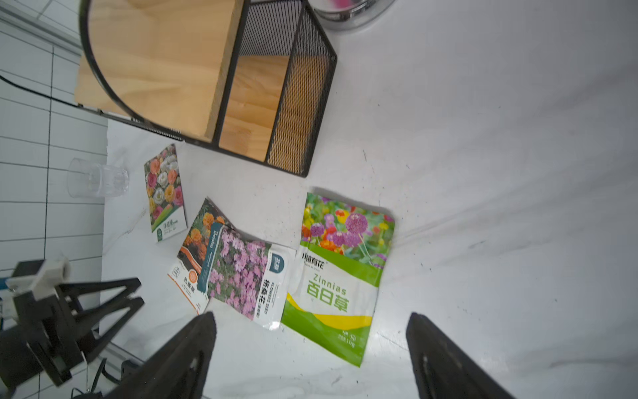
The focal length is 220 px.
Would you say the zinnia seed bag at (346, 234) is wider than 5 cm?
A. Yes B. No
A
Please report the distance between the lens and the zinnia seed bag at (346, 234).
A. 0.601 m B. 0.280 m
B
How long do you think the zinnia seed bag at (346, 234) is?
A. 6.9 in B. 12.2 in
A
